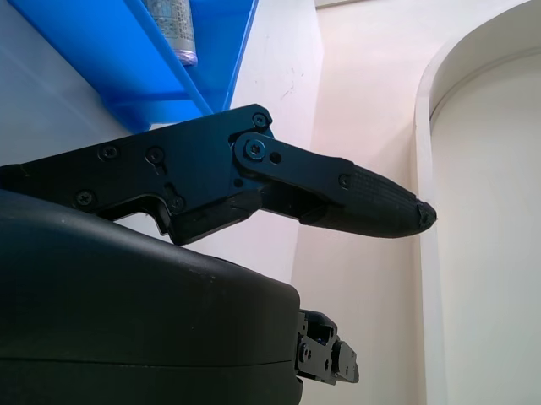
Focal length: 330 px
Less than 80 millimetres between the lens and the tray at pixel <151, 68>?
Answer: no
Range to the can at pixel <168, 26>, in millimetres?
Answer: 207
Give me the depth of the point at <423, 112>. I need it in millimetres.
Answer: 606
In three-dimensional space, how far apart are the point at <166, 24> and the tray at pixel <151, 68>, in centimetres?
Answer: 5.0
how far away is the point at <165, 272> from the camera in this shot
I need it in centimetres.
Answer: 6.3
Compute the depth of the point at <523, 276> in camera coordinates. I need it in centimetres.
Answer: 57.3
